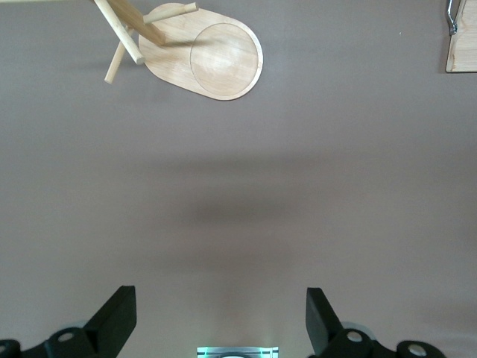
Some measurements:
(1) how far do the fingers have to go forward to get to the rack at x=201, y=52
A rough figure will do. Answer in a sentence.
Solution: Ignoring sideways offset, the rack at x=201, y=52 is ahead of the fingertips along the gripper's axis by 0.36 m.
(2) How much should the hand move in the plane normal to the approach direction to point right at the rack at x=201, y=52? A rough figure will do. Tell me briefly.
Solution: Move 0.06 m left and 0.26 m up.
